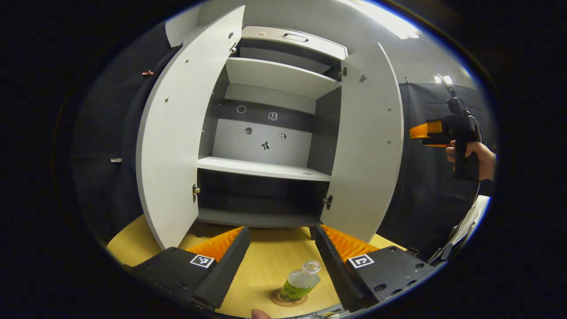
From where this photo was taken, how far away is the spot at (193, 143)? Roughly is fine.
Answer: Around 13 inches.
Next, the distance between the spot at (193, 143) and the spot at (282, 148). Roughly is fine.
Answer: Around 19 inches.
Which one is more in the foreground, the spot at (236, 83) or the spot at (355, 161)?
Answer: The spot at (355, 161).
how far the spot at (359, 237) from the spot at (355, 161)
Roughly is fine.
Answer: Around 10 inches.
What distance separates the spot at (282, 148) from the camera? Roughly is fine.
Answer: Around 29 inches.
Let me know the depth of the spot at (237, 240). Roughly is fine.
Answer: Around 4 inches.
Is the spot at (359, 237) further away from the camera than the spot at (219, 210)?
Answer: No.
